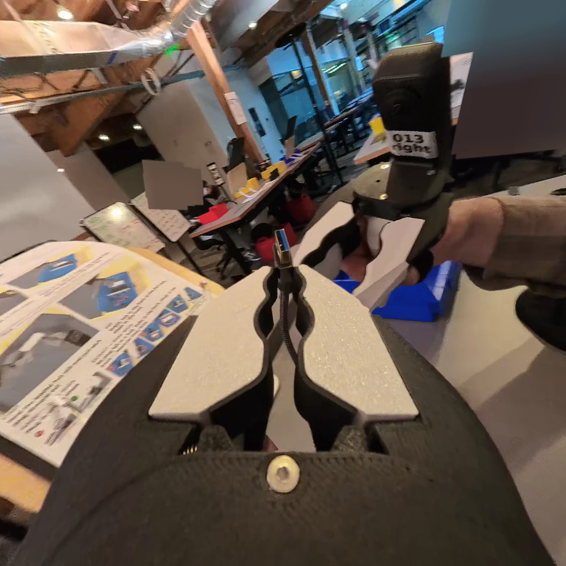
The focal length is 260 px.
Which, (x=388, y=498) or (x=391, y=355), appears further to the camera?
(x=391, y=355)

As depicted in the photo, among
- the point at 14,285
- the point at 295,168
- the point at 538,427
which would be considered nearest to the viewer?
the point at 538,427

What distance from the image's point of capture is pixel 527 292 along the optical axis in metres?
0.365

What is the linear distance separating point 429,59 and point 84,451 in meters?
0.231

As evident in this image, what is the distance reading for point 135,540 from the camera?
0.132 feet

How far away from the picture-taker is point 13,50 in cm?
234.0

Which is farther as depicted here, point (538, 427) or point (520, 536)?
point (538, 427)

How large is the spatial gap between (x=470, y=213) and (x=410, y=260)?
117 millimetres

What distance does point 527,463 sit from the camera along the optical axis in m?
0.247

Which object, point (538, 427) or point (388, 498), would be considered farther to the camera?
point (538, 427)

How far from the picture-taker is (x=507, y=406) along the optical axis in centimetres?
29.1

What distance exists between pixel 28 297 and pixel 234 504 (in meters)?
0.495

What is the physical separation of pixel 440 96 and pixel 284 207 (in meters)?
3.616

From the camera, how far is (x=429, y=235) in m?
0.187

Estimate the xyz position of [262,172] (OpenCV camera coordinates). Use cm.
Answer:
(-26.1, -141.6, 343.8)

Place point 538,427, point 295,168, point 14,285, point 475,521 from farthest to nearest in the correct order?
point 295,168 → point 14,285 → point 538,427 → point 475,521

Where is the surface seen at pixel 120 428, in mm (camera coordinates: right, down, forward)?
(-37, 33, 59)

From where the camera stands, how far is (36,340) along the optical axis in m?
0.341

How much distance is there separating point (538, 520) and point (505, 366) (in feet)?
0.518

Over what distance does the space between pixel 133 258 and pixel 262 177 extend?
3.326m

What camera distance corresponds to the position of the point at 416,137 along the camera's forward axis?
0.202 m

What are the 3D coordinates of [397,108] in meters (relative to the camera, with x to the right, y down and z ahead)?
(0.079, -0.121, 0.187)

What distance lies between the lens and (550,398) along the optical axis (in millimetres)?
279
